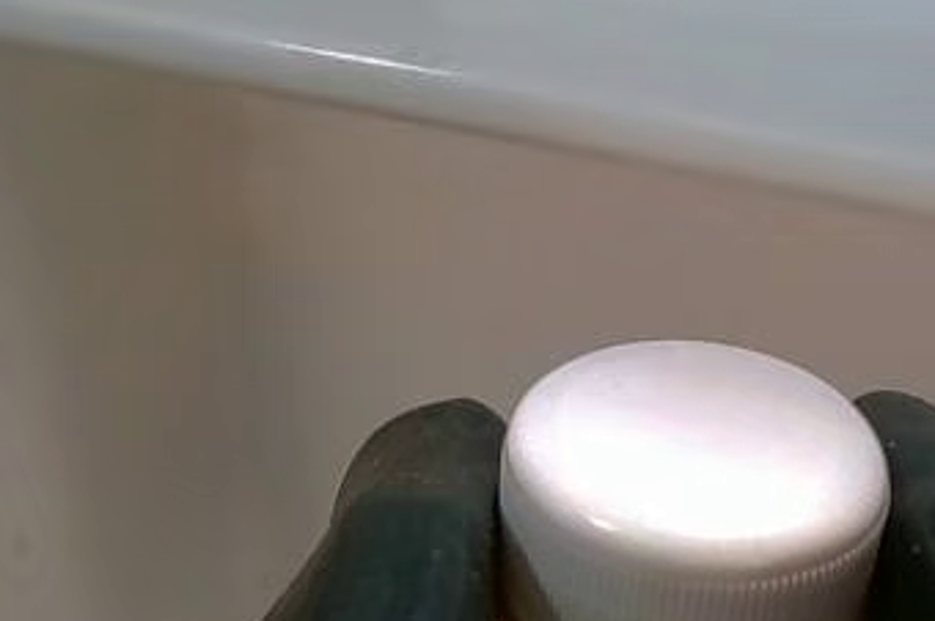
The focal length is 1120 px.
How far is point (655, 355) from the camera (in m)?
0.089
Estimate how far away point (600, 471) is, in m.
0.076
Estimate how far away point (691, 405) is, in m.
0.083
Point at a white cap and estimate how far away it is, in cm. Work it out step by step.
Location: (694, 490)
Edge pixels: (507, 539), (878, 539)
Size in pixels = 878 − 507 = 371 px
Real size ≈ 2.5 cm
Depth = focal length × real size ÷ size in pixels = 1120 × 2.5 ÷ 371 = 7.5 cm
